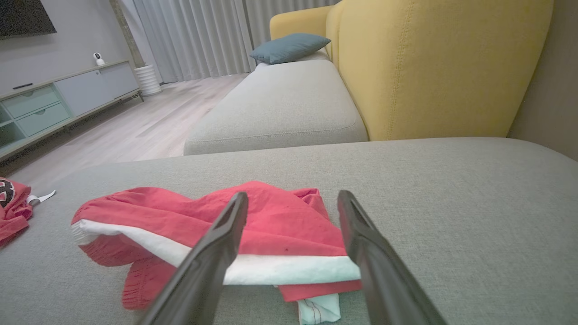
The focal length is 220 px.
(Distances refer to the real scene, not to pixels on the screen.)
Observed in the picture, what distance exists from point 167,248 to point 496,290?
0.285m

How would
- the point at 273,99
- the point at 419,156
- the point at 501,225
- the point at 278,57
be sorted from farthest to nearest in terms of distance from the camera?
the point at 278,57
the point at 273,99
the point at 419,156
the point at 501,225

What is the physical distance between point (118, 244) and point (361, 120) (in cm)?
63.7

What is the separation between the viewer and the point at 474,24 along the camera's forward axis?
0.389m

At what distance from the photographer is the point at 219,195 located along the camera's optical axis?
0.242 meters

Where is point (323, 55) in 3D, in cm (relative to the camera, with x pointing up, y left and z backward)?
(95.4, -25.9, -168.8)

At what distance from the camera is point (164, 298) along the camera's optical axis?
2.30 inches

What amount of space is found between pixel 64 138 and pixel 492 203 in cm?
302.7

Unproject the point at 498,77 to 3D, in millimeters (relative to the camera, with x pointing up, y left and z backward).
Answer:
(211, -429, -434)

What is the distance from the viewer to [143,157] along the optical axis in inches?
56.01

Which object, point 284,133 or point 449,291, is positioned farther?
point 284,133

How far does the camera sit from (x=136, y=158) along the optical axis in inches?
56.08

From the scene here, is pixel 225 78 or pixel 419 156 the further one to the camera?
pixel 225 78

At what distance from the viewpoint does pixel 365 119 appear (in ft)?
2.229

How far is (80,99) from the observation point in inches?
80.09

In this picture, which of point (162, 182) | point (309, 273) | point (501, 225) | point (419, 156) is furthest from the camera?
point (162, 182)

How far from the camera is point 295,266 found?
0.183 meters

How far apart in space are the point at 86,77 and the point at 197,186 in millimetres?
2723

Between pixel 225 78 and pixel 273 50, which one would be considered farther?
pixel 225 78

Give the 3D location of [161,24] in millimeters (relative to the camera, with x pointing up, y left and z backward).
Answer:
(2375, 1938, -3291)

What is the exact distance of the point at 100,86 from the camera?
2.252 meters

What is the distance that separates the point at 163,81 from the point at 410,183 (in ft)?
14.801

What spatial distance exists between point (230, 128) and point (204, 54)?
3.566 meters
